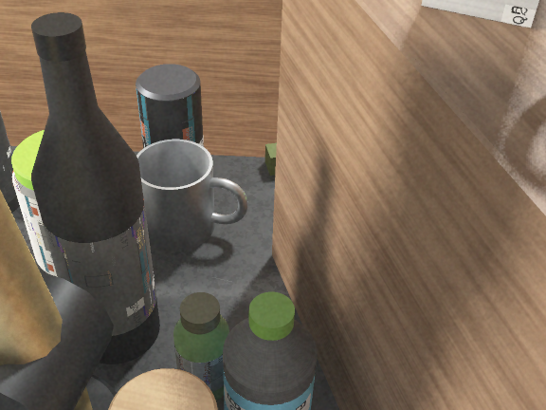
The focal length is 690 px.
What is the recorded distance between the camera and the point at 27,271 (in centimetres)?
39.1

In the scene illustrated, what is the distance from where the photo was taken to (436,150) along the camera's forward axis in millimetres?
328

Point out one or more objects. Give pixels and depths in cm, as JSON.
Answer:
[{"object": "bottle", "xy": [268, 366], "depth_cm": 45.3}, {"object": "can", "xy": [170, 104], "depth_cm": 68.3}]

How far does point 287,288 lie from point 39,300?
0.295 m

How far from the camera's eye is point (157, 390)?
44.5 cm

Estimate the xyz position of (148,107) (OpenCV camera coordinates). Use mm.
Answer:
(-126, -98, 691)

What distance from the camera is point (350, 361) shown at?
0.515m

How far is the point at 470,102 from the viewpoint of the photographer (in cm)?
31.2

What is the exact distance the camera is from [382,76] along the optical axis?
14.51 inches

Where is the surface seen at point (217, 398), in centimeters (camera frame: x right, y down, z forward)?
(-4.6, 15.9, 56.8)

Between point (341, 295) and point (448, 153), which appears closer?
point (448, 153)

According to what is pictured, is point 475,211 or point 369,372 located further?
point 369,372

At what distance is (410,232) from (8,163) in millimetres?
474

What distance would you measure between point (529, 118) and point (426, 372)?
16.0 cm

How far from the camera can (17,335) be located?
1.303 feet

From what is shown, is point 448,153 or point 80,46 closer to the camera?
point 448,153

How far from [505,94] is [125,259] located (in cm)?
30.9

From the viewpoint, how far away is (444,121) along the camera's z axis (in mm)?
316
